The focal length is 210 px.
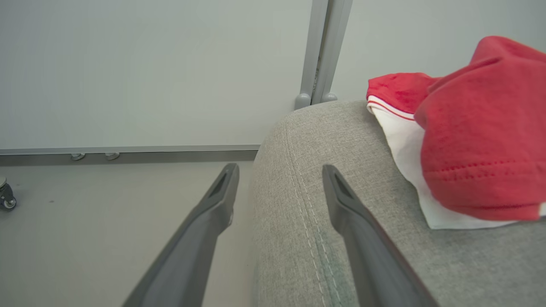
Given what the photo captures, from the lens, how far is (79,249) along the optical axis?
17.35 inches

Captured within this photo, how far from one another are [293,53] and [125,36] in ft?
1.143

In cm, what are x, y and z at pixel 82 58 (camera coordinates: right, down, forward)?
(-40.7, -23.7, 42.6)

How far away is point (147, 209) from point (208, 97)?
326 millimetres

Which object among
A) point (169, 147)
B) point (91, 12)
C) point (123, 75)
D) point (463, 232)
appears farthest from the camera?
point (169, 147)

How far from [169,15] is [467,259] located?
1.783 feet

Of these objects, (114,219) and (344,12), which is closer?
(344,12)

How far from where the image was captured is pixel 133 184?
594mm

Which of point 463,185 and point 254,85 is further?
point 254,85

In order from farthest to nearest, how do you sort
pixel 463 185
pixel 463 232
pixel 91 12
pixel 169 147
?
pixel 169 147 → pixel 91 12 → pixel 463 232 → pixel 463 185

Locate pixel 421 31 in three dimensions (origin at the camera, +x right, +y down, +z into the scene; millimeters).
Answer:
(331, -307, 447)

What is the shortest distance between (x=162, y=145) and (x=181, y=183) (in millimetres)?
120

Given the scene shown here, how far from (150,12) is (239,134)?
0.316 meters

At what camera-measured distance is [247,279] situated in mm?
424

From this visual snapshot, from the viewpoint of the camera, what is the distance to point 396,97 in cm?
20.4

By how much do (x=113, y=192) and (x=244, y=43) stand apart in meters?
0.521

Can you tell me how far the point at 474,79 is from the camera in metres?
0.089

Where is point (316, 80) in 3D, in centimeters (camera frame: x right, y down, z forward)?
(10.7, -21.8, 50.7)

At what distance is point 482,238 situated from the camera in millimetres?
105

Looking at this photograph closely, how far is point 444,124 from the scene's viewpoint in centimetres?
9.4

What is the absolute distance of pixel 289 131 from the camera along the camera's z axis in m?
0.232

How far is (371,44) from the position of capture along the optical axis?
46.1cm

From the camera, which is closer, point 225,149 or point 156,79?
point 156,79
